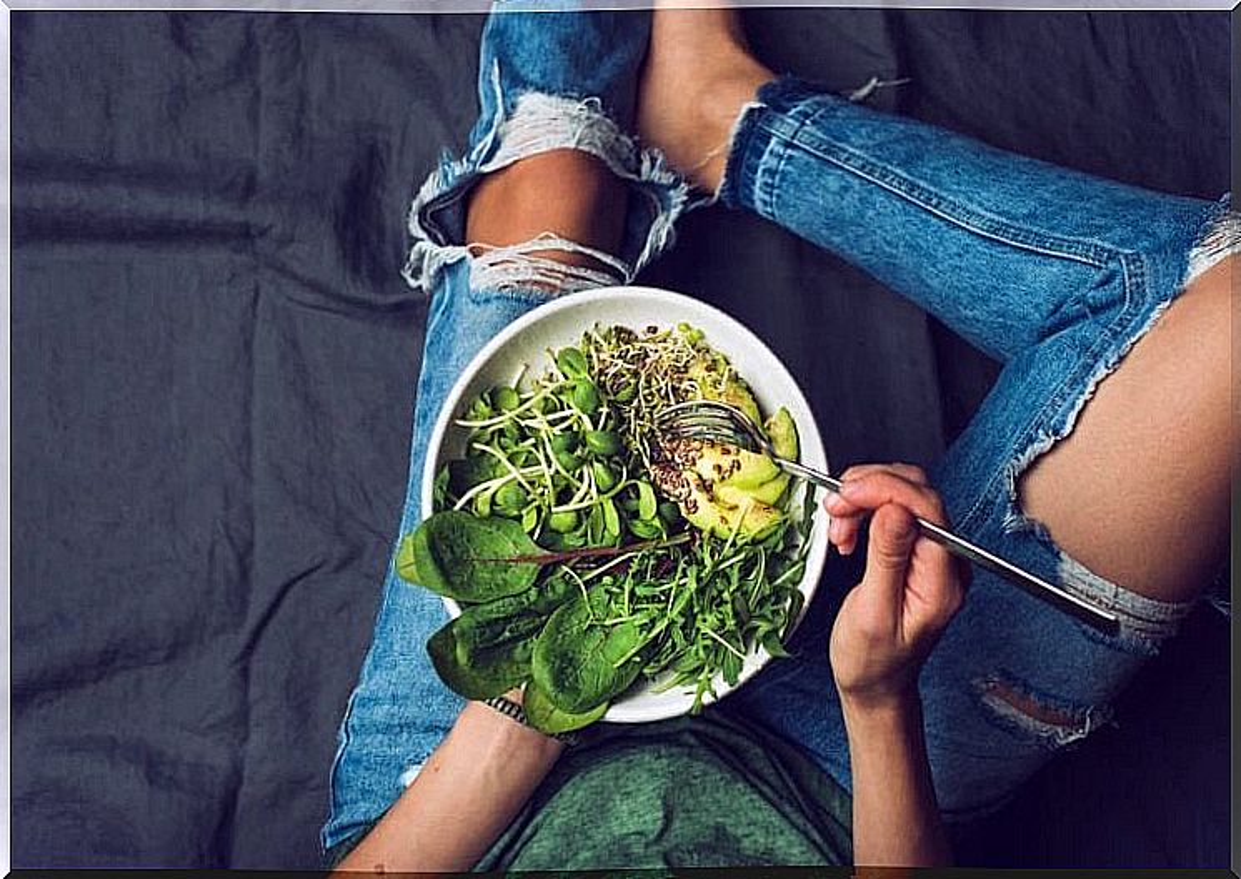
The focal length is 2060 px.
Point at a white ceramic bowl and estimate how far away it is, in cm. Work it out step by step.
Position in the image: (635, 317)
Edge pixels: (548, 303), (805, 606)
Apparent size = √((805 - 548)² + (606 - 303)²) = 397 px
True size ≈ 16.4 cm
Distance = focal length × true size / apparent size = 2060 × 16.4 / 397 = 85.1 cm
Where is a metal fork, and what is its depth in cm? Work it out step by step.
Position in the image: (752, 440)
Edge pixels: (665, 407), (1118, 626)
Apparent size = √((1118 - 665)² + (626 - 407)²) = 503 px
True size ≈ 20.9 cm
Distance = focal length × true size / apparent size = 2060 × 20.9 / 503 = 85.6 cm
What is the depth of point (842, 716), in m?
0.868
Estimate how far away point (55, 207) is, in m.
0.888
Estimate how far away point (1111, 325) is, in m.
0.857
